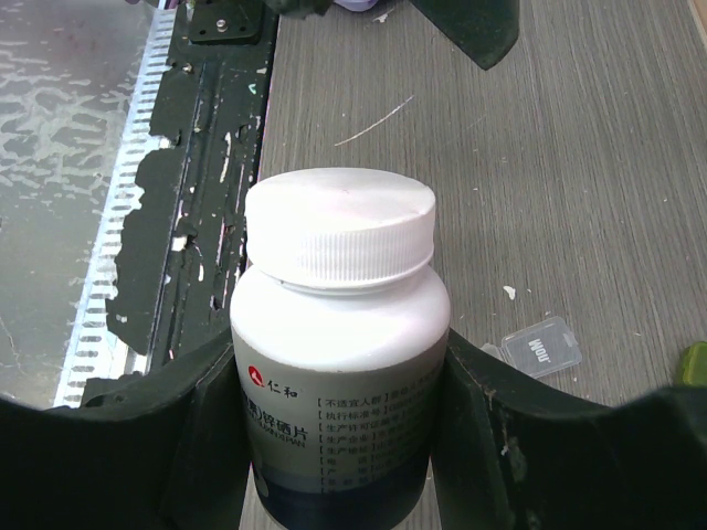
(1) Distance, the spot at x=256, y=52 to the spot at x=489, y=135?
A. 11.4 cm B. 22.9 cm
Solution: B.
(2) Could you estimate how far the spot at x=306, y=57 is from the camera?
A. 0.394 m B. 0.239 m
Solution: A.
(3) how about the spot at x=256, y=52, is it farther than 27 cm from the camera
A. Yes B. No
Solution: A.
